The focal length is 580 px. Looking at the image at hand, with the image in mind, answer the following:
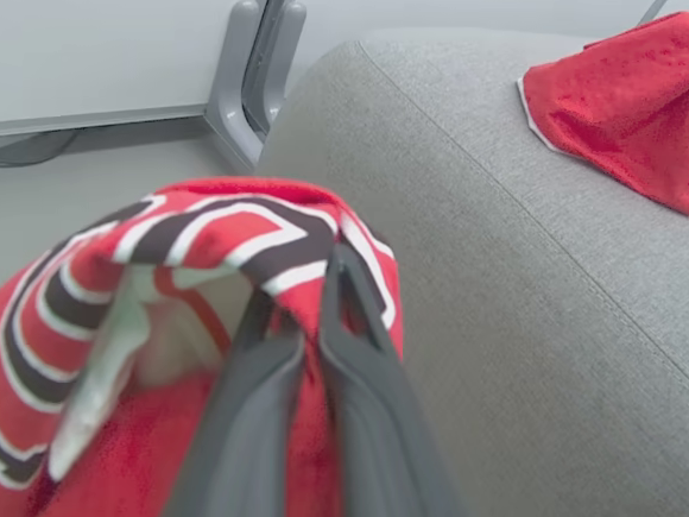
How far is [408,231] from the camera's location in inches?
17.70

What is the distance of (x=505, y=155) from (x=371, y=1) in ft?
1.690

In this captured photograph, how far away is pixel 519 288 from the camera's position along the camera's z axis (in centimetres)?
39.2

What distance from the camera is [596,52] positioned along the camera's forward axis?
41.6 cm

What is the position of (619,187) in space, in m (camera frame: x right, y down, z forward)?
(0.199, -0.052, 0.421)

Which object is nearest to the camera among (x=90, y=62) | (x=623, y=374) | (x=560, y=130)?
(x=623, y=374)

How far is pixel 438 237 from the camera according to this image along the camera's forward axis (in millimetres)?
431

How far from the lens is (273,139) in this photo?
582 mm

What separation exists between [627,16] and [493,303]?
124.3 cm

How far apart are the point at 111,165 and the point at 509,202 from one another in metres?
0.560

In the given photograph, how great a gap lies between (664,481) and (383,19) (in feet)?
2.444

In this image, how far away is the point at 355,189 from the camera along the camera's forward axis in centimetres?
48.8

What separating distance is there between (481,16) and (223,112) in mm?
516

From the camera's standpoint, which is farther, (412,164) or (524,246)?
(412,164)

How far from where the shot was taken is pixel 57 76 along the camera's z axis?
63.2 centimetres

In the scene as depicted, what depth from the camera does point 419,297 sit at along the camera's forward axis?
1.475ft

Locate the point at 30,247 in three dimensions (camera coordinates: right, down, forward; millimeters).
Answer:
(-347, -12, 627)

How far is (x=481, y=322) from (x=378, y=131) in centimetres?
17.4

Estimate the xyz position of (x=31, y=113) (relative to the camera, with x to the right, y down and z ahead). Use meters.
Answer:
(-0.361, -0.167, 0.646)

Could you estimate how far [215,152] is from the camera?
2.815ft

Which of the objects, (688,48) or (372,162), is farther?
(372,162)

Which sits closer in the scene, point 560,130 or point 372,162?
point 560,130

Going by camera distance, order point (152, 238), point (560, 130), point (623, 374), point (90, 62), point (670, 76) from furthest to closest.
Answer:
point (90, 62), point (560, 130), point (670, 76), point (623, 374), point (152, 238)
